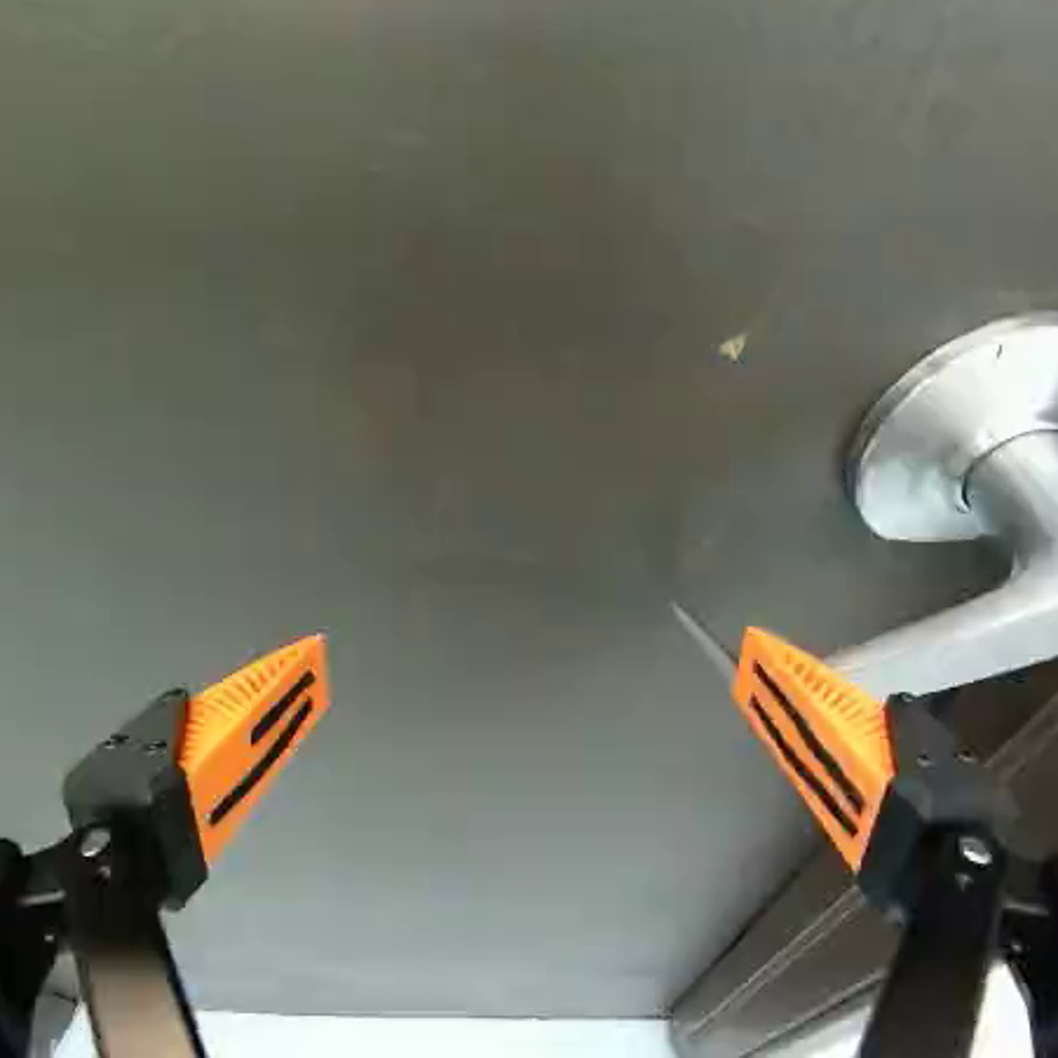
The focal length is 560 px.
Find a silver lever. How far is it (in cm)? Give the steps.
Pixel: (998, 437)
Edge pixels: (933, 355), (1032, 663)
Apparent size = √((1032 − 933)² + (663 − 355)²) = 324 px
Actual size ≈ 9.0 cm
Depth = focal length × actual size ÷ apparent size = 560 × 9.0 ÷ 324 = 15.6 cm
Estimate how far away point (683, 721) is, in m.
0.295
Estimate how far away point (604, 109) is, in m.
0.131
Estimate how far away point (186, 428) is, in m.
0.188
